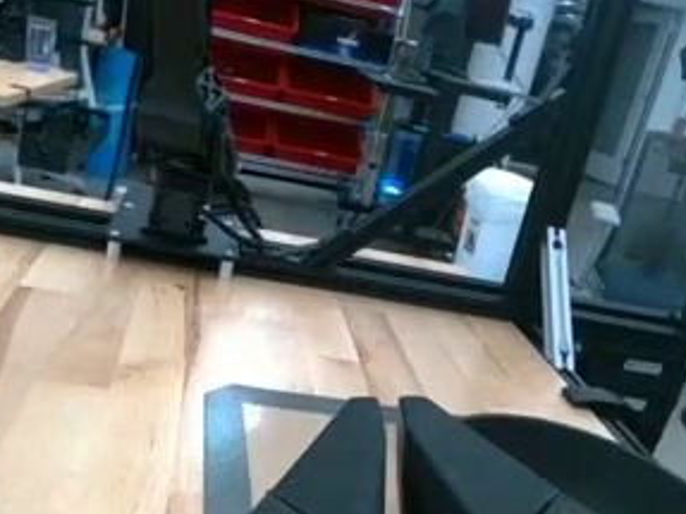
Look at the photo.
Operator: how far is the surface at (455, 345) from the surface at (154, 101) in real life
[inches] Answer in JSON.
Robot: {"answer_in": 13.8}
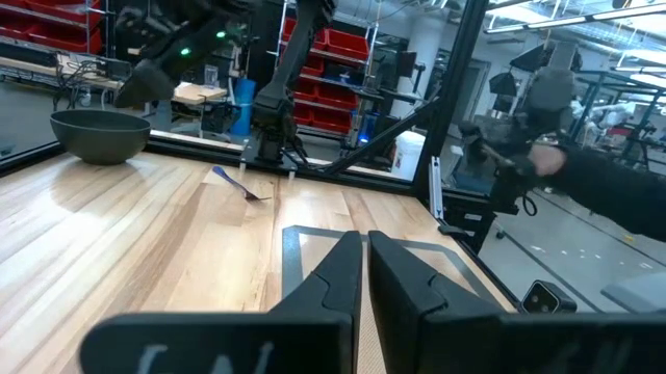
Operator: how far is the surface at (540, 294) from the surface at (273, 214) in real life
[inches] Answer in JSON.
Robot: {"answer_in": 15.7}
